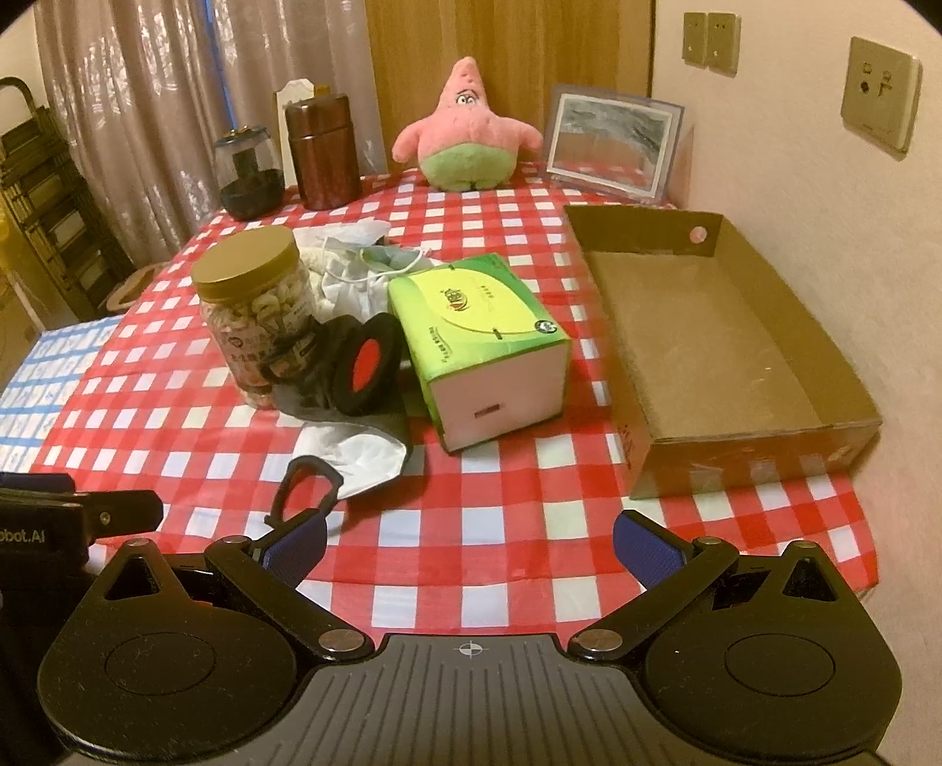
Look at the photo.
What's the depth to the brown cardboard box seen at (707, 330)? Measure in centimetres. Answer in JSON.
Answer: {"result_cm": 38.7}
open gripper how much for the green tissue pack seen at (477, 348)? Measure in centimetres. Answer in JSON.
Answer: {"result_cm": 9.7}
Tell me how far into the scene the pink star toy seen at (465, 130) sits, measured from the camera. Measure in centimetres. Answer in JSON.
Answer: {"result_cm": 56.7}
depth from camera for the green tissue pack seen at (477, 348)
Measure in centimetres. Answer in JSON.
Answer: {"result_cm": 26.6}
